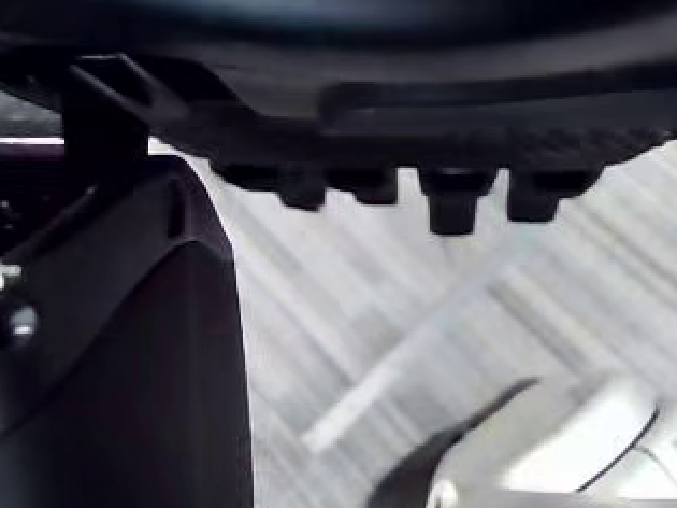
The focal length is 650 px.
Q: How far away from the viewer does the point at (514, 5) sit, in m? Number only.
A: 0.051
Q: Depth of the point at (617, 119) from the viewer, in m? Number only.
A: 0.066
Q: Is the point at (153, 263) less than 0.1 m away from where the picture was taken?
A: Yep.
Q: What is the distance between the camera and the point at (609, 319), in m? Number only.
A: 0.543
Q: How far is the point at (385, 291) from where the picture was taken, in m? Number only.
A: 0.579
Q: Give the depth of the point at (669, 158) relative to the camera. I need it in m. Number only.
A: 0.551
